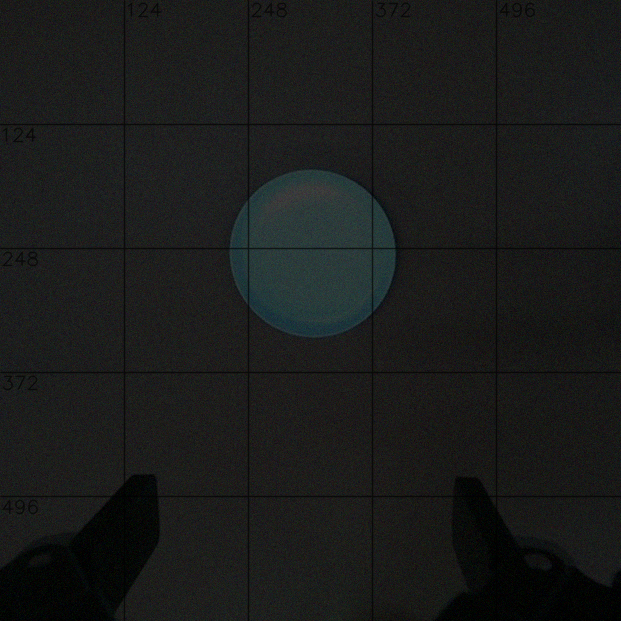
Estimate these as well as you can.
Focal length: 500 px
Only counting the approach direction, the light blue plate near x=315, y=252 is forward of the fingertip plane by 416 millimeters.
